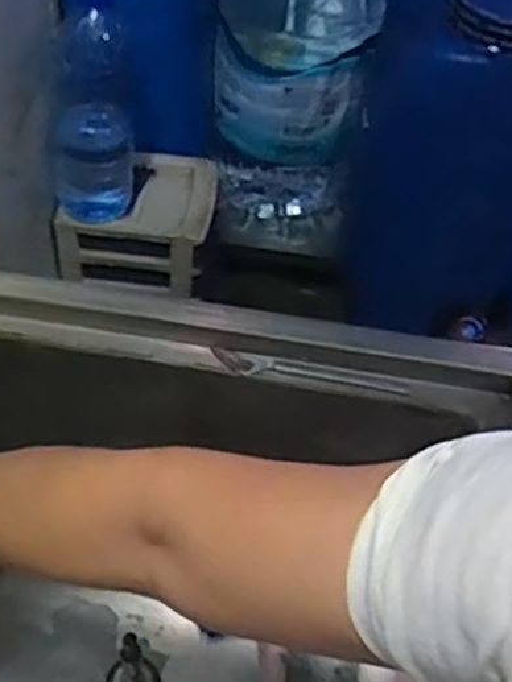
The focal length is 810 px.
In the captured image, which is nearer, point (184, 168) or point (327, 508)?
point (327, 508)

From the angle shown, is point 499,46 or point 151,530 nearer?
point 151,530

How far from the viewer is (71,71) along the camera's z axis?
738 millimetres

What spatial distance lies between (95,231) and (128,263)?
50 millimetres

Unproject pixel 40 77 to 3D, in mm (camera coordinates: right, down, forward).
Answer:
(-199, -243, 732)

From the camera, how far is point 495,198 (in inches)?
35.56

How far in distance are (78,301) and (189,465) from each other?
1.161ft

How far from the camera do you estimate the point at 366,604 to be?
29.4cm

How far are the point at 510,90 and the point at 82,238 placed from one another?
456mm

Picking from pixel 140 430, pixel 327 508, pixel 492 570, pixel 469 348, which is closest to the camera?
pixel 492 570

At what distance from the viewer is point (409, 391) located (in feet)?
2.179

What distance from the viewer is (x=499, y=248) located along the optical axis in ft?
3.169

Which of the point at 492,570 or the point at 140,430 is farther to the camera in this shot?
the point at 140,430

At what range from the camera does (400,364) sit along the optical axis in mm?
662

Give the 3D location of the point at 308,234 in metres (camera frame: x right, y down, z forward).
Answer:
(0.070, -0.144, 1.086)

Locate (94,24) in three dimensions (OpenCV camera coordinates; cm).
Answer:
(-14.3, -28.1, 70.4)

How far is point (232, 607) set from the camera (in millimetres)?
347

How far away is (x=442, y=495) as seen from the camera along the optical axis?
273 mm

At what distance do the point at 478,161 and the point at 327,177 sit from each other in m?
0.208

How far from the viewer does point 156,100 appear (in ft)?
2.863

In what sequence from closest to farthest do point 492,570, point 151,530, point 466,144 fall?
point 492,570 → point 151,530 → point 466,144

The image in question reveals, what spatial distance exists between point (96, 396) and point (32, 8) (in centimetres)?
43.4

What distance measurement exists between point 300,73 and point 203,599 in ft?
2.212
